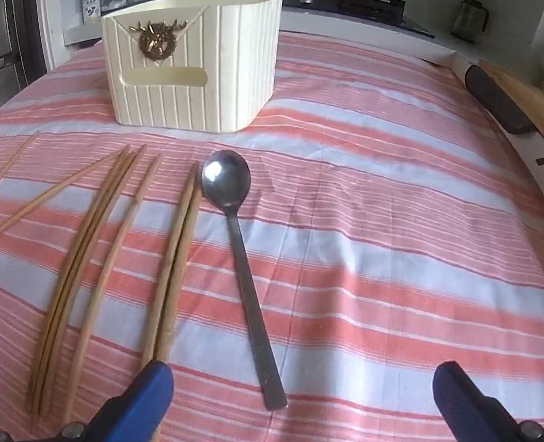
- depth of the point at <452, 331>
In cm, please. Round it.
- Approximately 16 cm.
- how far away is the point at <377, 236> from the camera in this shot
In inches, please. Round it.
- It's about 8 in away.
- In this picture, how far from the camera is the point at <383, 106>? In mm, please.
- 354 mm, roughly.
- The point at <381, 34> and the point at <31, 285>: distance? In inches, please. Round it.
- About 28 in.
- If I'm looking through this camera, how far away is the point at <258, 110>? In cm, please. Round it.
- About 31 cm.
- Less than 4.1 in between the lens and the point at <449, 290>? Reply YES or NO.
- NO.
